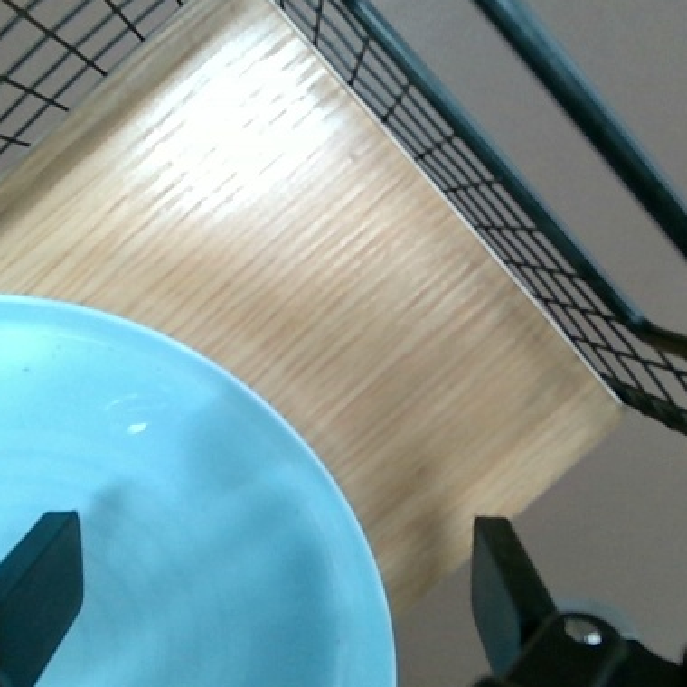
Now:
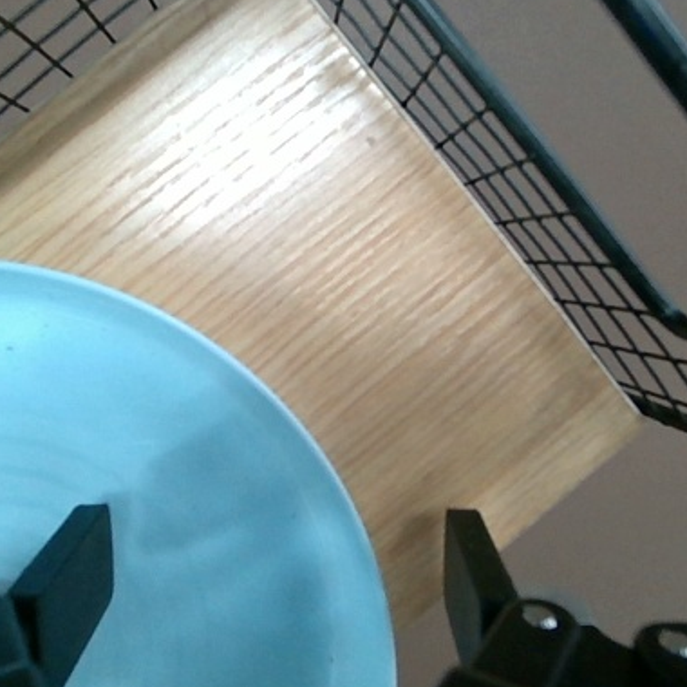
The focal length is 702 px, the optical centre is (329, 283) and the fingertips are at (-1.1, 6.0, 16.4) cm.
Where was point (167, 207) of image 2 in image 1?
[164, 229]
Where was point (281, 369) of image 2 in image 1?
[278, 377]
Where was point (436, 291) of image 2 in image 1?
[422, 297]
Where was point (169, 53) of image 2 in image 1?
[157, 84]
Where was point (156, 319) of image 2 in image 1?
[158, 340]
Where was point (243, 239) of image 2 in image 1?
[237, 256]
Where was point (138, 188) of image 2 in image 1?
[136, 214]
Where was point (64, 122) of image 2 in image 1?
[62, 155]
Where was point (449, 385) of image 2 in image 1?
[439, 385]
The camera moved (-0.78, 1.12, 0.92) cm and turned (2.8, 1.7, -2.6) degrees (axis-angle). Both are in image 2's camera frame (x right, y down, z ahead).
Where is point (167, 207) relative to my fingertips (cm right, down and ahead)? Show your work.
Match in image 1: (164, 229)
Lens distortion: small
With the camera's turn undone = (164, 229) rotated by (-2.8, -1.7, 2.6) degrees = (144, 255)
Parallax in y = 255 − 207 = 48 px
Pixels from centre = 255 − 283 = -28 px
Depth = (focal length × move down − pixels from centre × move ahead) ÷ parallax = (702 × 1.12 − (-28) × 0.92) ÷ 48 = (786.24 − (-25.76)) ÷ 48 = 812 ÷ 48 = 16.9 cm
Right of the camera = (x − centre x) × depth ÷ focal length = (167 − 329) × 16.9 ÷ 702 = -3.9 cm
Down from the camera = (y − centre y) × depth ÷ focal length = (207 − 283) × 16.9 ÷ 702 = -1.8 cm
Offset = (right, down, depth) − fingertips = (-3.9, -1.8, 16.9) − (-1.1, 6.0, 16.4) = (-2.8, -7.8, 0.5) cm
Would closing now pinch that exact spot? no
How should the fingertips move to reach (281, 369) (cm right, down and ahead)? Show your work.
Match in image 1: (278, 377)
Lens distortion: small
With the camera's turn undone = (278, 377) rotated by (-2.8, -1.7, 2.6) degrees = (251, 410)
Parallax in y = 410 − 369 = 41 px
Pixels from centre = 410 − 283 = 127 px
Depth = (focal length × move down − pixels from centre × move ahead) ÷ parallax = (702 × 1.12 − 127 × 0.92) ÷ 41 = (786.24 − 116.84) ÷ 41 = 669.4 ÷ 41 = 16.3 cm
Right of the camera = (x − centre x) × depth ÷ focal length = (281 − 329) × 16.3 ÷ 702 = -1.1 cm
Down from the camera = (y − centre y) × depth ÷ focal length = (369 − 283) × 16.3 ÷ 702 = 2.0 cm
Offset = (right, down, depth) − fingertips = (-1.1, 2.0, 16.3) − (-1.1, 6.0, 16.4) = (0.0, -4.0, -0.1) cm
Would closing now pinch that exact spot? no
